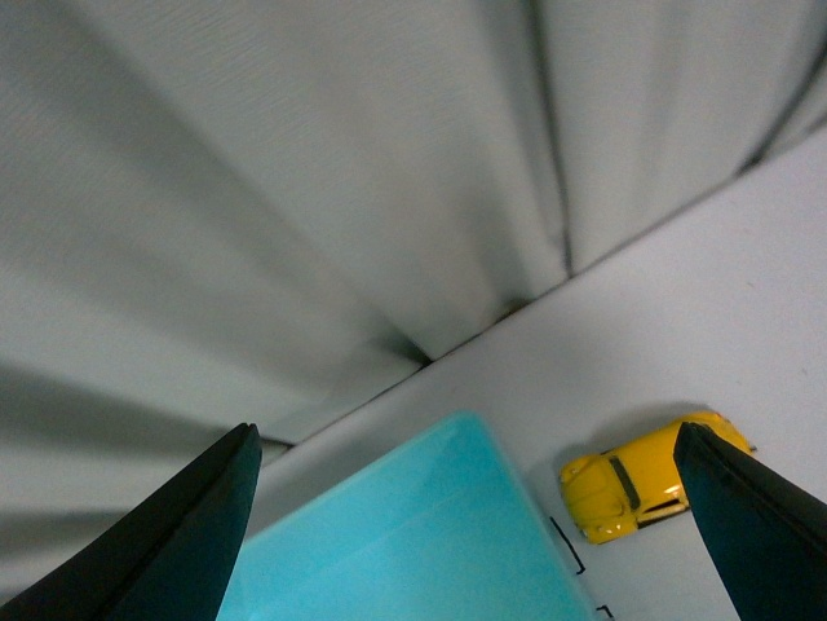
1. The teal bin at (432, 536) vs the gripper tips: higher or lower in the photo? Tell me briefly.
The teal bin at (432, 536) is lower in the photo.
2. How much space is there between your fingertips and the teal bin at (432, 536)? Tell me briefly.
The separation between the fingertips and the teal bin at (432, 536) measures 10.8 in.
